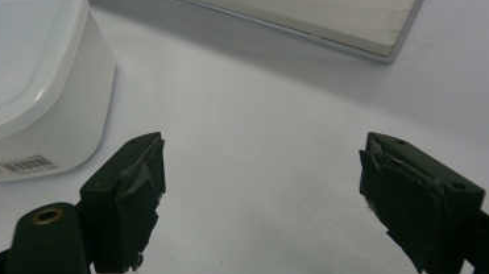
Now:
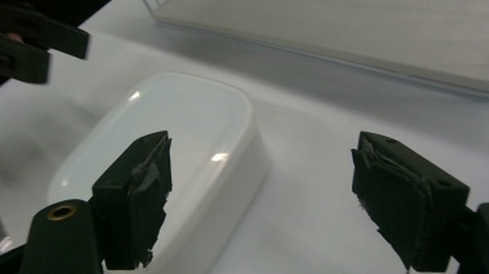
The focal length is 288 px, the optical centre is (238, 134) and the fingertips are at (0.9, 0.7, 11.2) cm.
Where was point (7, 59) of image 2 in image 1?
out of view
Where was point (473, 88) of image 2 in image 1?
[372, 52]
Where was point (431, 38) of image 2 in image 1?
[341, 4]
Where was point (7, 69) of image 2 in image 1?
out of view
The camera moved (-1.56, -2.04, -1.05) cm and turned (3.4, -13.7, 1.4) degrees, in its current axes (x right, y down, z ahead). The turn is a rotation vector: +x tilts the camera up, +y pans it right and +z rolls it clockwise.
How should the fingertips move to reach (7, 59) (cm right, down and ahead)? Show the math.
Match in image 1: out of view, so can't triangulate
Estimated depth: about 18.9 cm
Right of the camera = (x - centre x) * depth / focal length = (7 - 238) * 18.9 / 288 = -15.2 cm
Down from the camera = (y - centre y) * depth / focal length = (59 - 134) * 18.9 / 288 = -4.9 cm
Offset = (right, down, depth) - fingertips = (-15.2, -4.9, 18.9) - (0.9, 0.7, 11.2) = (-16.1, -5.6, 7.7) cm
Is that point where the fingertips would close? no
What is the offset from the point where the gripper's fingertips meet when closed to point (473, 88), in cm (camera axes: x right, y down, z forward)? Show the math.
Match in image 1: (372, 52)
Lens distortion: small
Without the rotation = (372, 52) rotated by (-3.4, 13.7, -1.4) degrees = (463, 54)
Parallax in y = 54 - 88 = -34 px
Pixels from centre = 54 - 134 = -80 px
Depth = (focal length * move down - pixels from centre * move ahead) / parallax = (288 * (-2.04) - (-80) * (-1.05)) / (-34) = (-587.52 - 84) / (-34) = -671.52 / (-34) = 19.8 cm
Right of the camera: about 16.4 cm
Down from the camera: about -3.1 cm
Offset = (right, down, depth) - fingertips = (16.4, -3.1, 19.8) - (0.9, 0.7, 11.2) = (15.5, -3.8, 8.6) cm
Is that point where the fingertips would close? no
